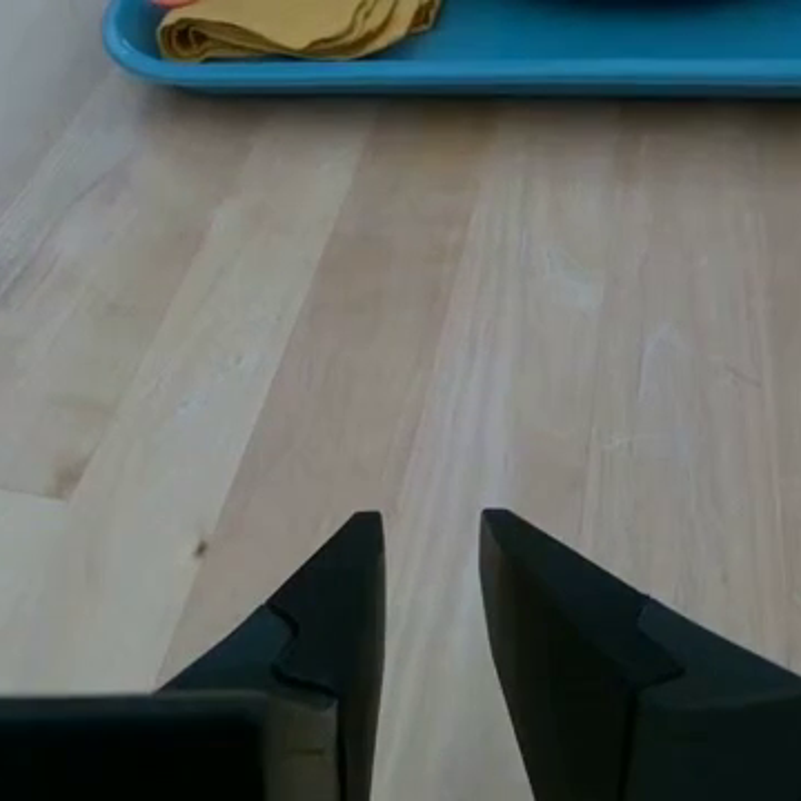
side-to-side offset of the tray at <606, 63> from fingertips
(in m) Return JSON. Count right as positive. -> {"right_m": 0.077}
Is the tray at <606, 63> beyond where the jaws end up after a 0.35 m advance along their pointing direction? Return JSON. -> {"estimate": false}
